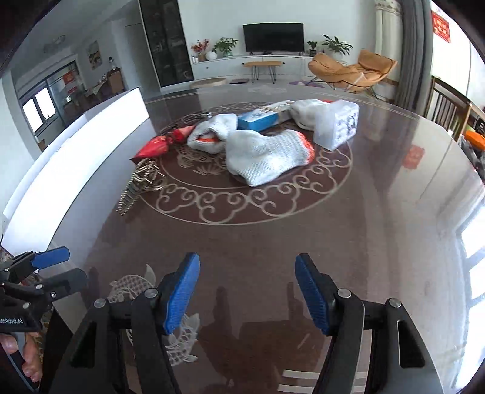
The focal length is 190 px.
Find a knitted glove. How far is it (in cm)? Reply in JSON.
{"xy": [258, 158], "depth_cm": 19.4}
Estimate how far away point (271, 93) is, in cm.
42.1
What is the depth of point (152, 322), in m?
0.054
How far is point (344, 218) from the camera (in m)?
0.171
